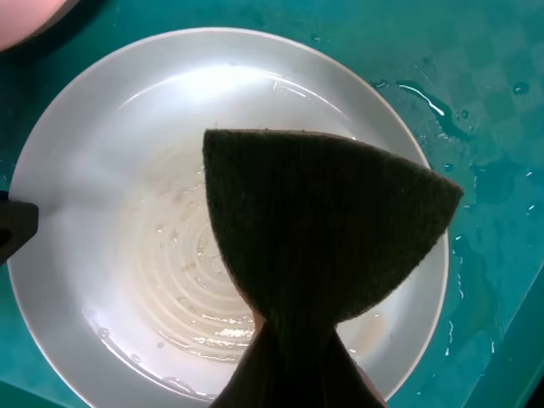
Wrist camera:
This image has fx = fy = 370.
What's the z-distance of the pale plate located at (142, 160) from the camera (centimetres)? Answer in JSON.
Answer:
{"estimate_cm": 17.1}
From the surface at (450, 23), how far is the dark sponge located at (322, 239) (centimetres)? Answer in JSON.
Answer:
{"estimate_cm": 13.1}
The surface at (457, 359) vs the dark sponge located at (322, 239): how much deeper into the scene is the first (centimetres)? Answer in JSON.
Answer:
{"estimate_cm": 10.0}
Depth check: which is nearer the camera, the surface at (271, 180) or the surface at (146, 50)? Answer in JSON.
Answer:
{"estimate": "surface at (271, 180)"}
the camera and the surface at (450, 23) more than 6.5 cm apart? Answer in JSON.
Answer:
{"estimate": true}
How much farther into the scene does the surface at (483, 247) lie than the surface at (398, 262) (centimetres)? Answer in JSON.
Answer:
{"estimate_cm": 8.7}
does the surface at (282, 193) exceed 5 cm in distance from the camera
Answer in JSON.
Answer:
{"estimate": true}
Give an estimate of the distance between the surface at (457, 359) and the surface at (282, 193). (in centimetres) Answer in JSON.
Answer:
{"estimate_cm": 15.3}
